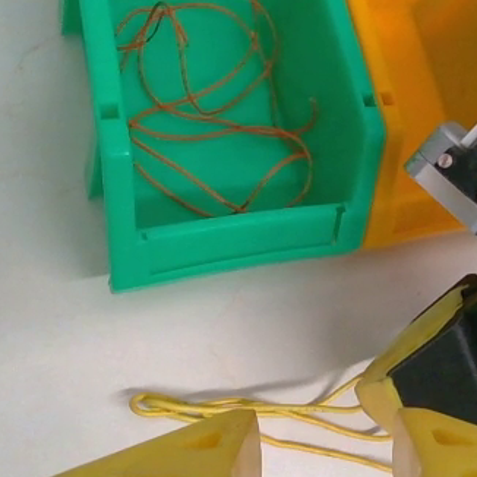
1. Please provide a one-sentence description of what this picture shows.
A green plastic bin containing a loosely tangled orange cord stands beside a yellow-orange bin on a pale surface, with a yellow cord lying in front of them and yellow gripper fingers at the lower edge.
2. Would the gripper still be short of the orange bin near column 433, row 35 after advancing 8 inches in the direction it points?
Yes.
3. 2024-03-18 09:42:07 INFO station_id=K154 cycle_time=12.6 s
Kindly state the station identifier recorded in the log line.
The station identifier recorded in the log line is K154.
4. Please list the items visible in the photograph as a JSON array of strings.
["green plastic bin", "yellow-orange plastic bin", "orange cord", "yellow cord", "yellow gripper fingers", "black and yellow object", "grey and black mechanical part", "pale surface"]
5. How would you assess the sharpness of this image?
The image is somewhat soft and lacks fine detail, although the main objects remain recognisable.
